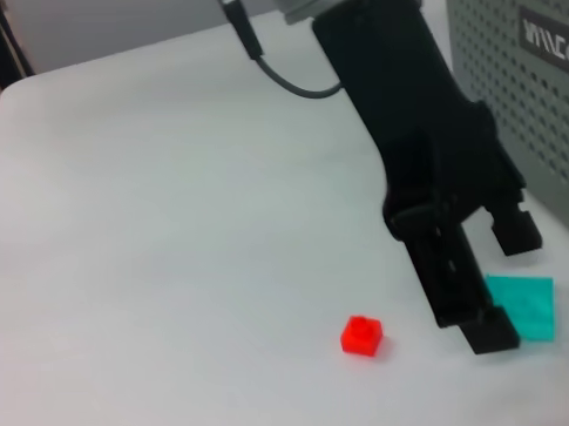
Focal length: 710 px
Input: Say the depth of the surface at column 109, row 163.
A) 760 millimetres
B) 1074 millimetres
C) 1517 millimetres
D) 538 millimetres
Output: D
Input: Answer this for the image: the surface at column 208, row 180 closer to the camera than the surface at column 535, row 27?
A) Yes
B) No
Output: B
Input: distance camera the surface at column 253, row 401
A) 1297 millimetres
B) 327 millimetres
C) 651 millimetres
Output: B
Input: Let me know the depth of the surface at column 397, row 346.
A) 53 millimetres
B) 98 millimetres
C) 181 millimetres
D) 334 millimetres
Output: D
